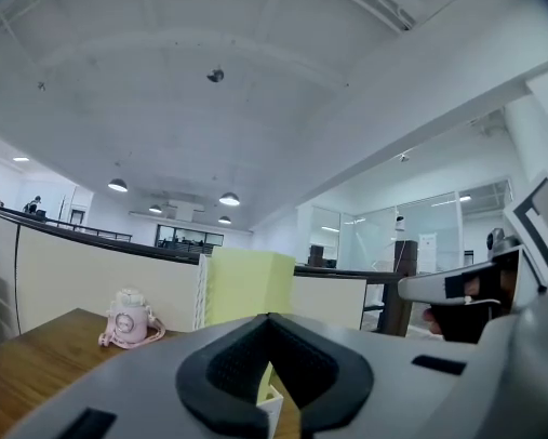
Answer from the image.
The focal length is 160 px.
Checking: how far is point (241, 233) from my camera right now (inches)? 262 in
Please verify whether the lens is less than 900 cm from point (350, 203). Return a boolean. true
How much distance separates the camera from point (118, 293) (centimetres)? 31 cm
